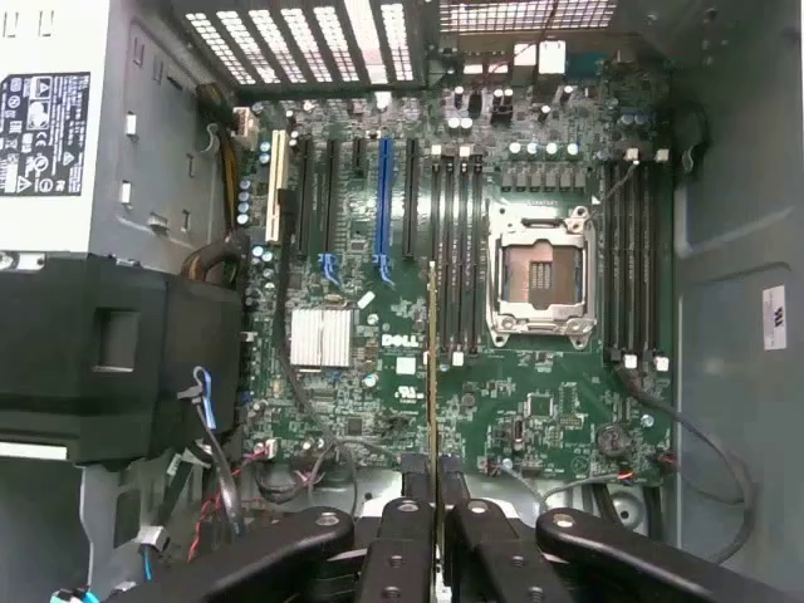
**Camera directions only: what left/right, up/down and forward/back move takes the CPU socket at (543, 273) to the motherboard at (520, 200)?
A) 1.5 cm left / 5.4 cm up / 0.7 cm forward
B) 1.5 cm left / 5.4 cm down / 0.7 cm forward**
A)

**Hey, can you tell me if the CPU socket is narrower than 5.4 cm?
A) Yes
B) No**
B)

